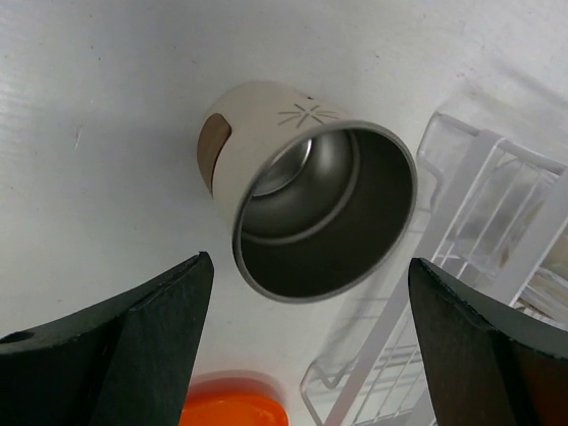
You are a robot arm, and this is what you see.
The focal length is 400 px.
[request] fingers to the dish rack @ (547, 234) how far
Answer in a sentence.
[reply] The distance separating the dish rack from the fingertips is 11.8 cm.
